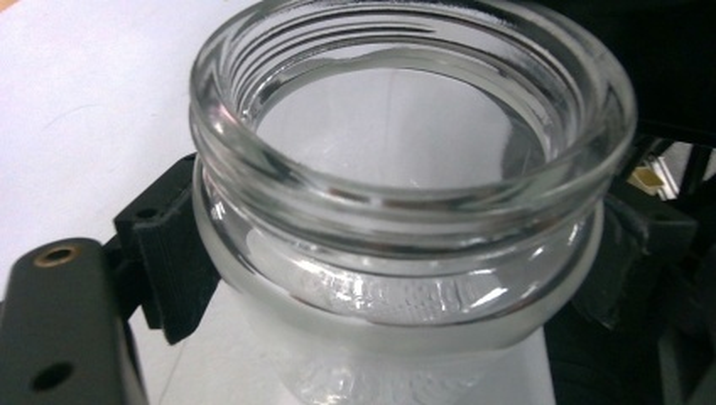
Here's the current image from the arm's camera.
Which of pixel 54,132 and pixel 46,226 is at the greater distance from the camera?
Answer: pixel 54,132
Which one is more distant from the lens: pixel 102,260 or pixel 31,36?
Answer: pixel 31,36
Q: distance between pixel 31,36 and pixel 188,309?
Answer: about 42.6cm
i need the depth for pixel 188,309
Answer: about 8.3cm
ok so pixel 203,358 and pixel 144,226, which one is further away from the camera in this shot
Answer: pixel 203,358
Give the 3D distance separating pixel 203,358 and pixel 46,226.
Answer: about 13.8cm
